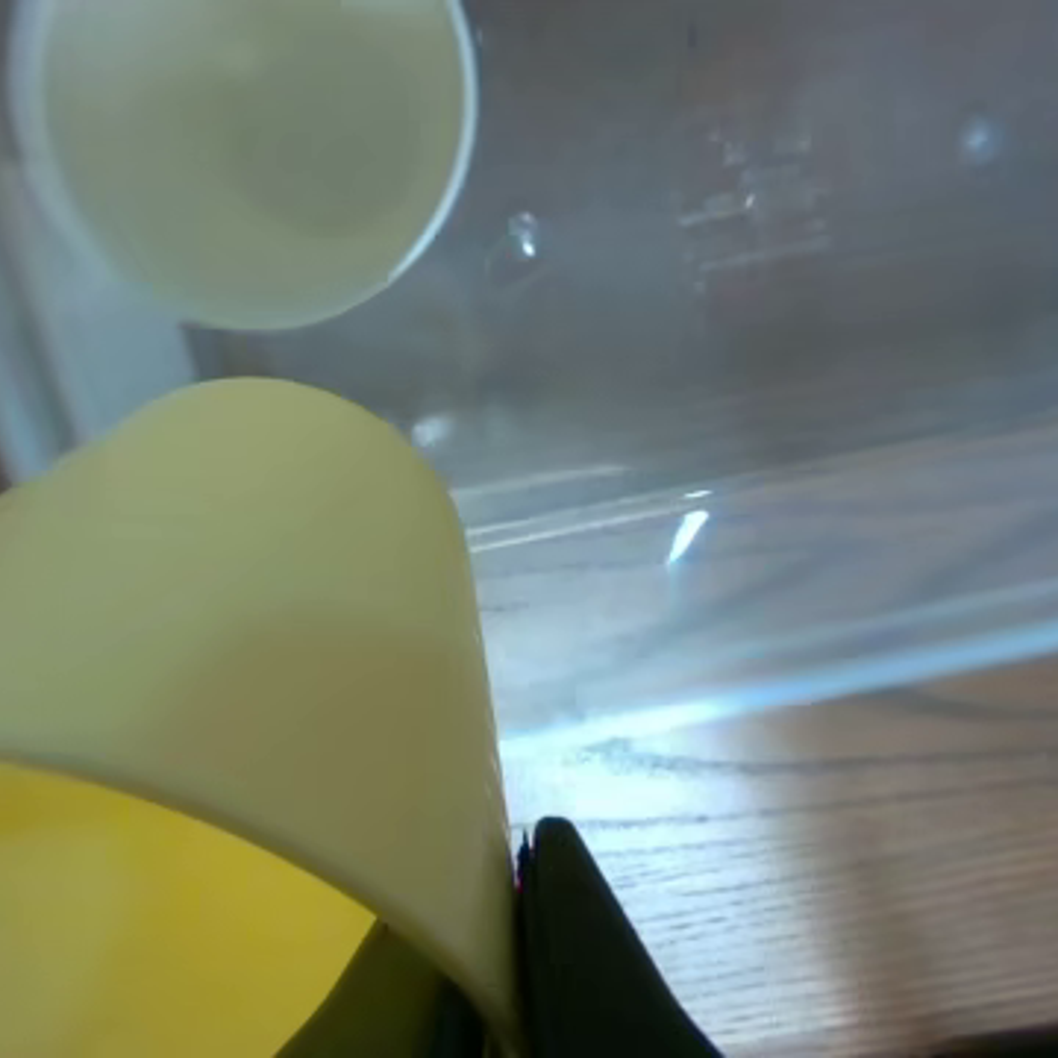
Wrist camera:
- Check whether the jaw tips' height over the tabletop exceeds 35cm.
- no
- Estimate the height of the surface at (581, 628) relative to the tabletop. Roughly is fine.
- 0cm
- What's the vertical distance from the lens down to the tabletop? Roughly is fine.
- 26cm
